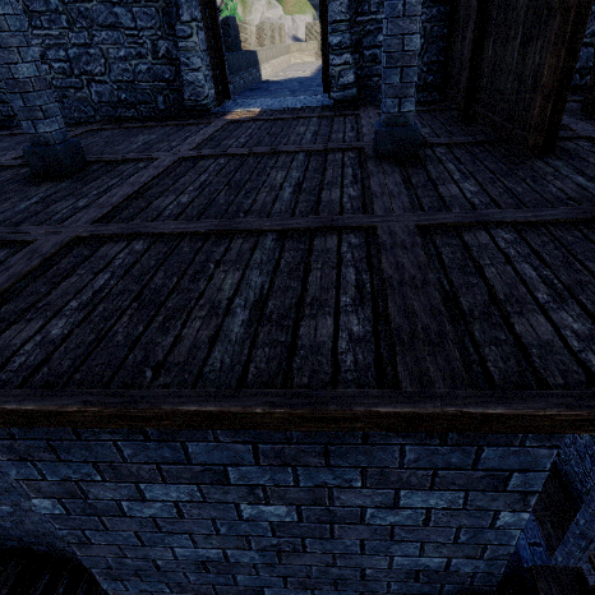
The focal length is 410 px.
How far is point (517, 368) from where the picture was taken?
1908 millimetres

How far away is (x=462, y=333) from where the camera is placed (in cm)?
217

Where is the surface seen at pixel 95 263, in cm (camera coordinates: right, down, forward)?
(-160, -25, 334)

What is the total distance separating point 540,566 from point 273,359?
2.44m

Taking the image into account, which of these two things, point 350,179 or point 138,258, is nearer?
point 138,258

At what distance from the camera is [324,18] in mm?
9754

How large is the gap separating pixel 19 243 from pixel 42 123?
2.61 m

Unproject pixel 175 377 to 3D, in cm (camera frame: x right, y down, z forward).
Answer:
(-61, 41, 207)

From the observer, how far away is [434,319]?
2.25 m

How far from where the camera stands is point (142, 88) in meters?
10.0

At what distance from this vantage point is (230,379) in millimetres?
2020

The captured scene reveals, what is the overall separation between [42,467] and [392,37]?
5161mm

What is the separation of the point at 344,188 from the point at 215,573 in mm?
3766

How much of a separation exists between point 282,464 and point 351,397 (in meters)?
0.63

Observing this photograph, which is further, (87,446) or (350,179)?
(350,179)

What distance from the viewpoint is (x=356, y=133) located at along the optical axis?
275 inches

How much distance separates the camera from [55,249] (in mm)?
3575

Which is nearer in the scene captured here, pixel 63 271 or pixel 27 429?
pixel 27 429

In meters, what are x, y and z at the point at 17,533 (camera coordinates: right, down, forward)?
(-5.61, 4.74, 8.08)

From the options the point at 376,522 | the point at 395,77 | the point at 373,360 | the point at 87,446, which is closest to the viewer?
the point at 373,360

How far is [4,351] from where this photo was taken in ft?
7.88

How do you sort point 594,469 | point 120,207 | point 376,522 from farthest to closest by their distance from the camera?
point 594,469 > point 120,207 > point 376,522

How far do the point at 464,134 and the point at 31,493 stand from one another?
673 cm
